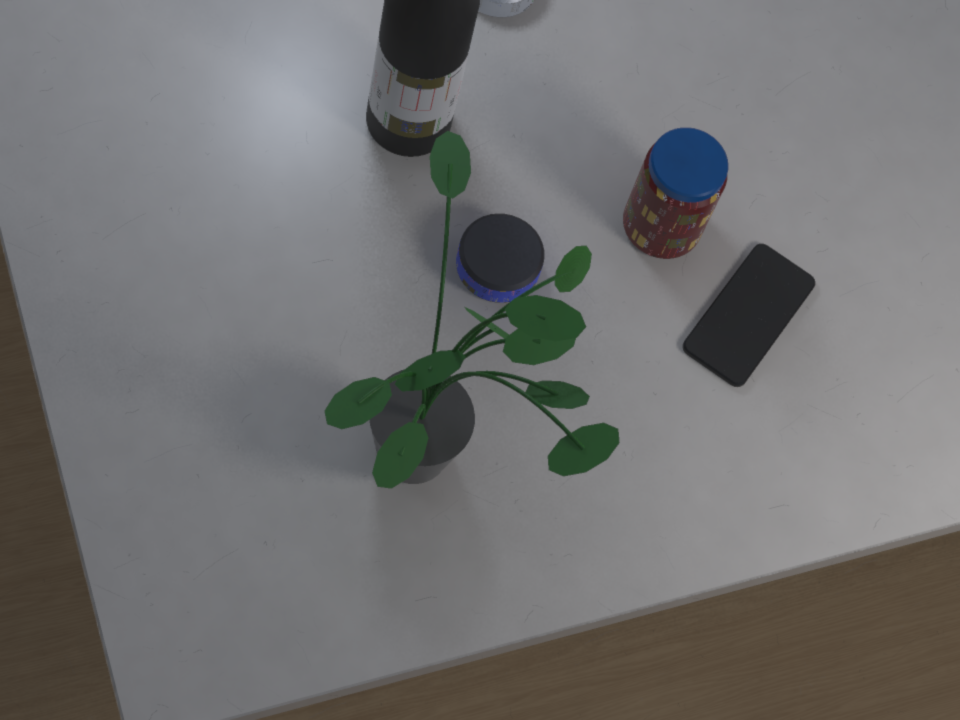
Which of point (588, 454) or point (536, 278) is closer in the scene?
point (588, 454)

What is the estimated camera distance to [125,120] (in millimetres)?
2234

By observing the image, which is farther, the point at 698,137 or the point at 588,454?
the point at 698,137

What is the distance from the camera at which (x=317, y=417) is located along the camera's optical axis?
2.135 m

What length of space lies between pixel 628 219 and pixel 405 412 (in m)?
0.338

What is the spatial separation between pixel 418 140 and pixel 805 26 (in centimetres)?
45.7

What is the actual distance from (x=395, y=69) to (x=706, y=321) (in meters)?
0.400

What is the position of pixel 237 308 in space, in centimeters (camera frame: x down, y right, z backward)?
(-5.0, -23.6, -216.9)

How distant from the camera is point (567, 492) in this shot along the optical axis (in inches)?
84.15

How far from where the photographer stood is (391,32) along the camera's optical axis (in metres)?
2.076

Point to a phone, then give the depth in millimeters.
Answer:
[749, 315], 2228 millimeters

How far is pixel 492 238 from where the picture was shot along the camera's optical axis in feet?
7.201

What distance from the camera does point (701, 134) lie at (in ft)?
7.065

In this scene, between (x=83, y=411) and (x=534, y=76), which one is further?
(x=534, y=76)

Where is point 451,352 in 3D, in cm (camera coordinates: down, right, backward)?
(-0.6, -2.4, -190.6)

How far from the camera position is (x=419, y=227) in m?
2.229

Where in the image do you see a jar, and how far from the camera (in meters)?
(675, 193), 2.127 meters

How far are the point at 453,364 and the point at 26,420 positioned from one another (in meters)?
1.004

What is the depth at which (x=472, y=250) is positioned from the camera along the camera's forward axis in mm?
2187
